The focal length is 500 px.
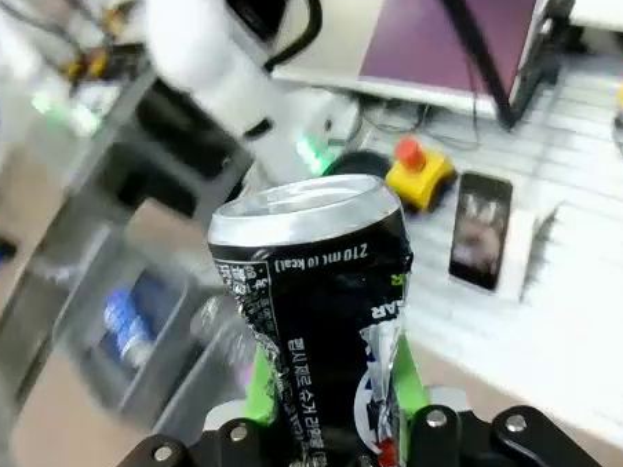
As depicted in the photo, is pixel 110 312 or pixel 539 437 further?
pixel 110 312

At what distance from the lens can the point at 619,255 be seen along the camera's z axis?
1.811 feet

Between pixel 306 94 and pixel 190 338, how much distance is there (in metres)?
0.497

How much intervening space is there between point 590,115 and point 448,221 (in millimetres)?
279

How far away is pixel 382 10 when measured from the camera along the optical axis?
89.6 cm

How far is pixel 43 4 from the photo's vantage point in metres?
2.168

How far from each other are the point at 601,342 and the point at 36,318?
9.623 feet

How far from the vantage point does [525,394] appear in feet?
1.779

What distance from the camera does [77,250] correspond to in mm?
1868

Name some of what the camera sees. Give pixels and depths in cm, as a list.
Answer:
- dark can [319,340]: 11.8 cm

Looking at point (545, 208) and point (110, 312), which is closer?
point (545, 208)

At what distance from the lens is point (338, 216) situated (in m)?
0.112

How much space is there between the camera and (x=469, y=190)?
614mm

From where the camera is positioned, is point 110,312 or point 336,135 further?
point 336,135

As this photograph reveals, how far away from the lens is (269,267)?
0.371 ft

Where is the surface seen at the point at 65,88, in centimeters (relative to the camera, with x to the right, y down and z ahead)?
(-89.9, -53.0, 162.4)

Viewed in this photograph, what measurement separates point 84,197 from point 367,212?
6.354 ft

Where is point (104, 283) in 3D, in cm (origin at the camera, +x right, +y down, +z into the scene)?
(-36.7, 8.7, 83.0)
